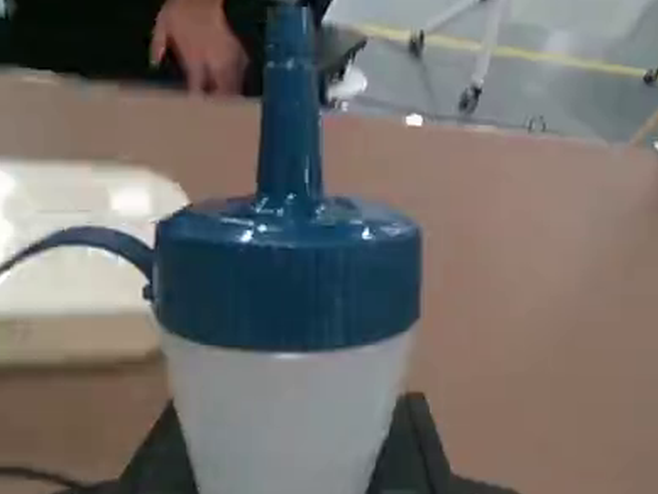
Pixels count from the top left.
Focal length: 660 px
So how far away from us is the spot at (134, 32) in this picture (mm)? 968 mm.
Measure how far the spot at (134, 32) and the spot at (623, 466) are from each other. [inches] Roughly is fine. 34 in.
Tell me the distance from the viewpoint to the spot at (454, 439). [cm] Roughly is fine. 42 cm.
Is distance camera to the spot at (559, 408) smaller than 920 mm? Yes.
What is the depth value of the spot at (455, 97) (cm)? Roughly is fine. 259 cm.
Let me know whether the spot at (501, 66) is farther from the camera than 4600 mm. No.
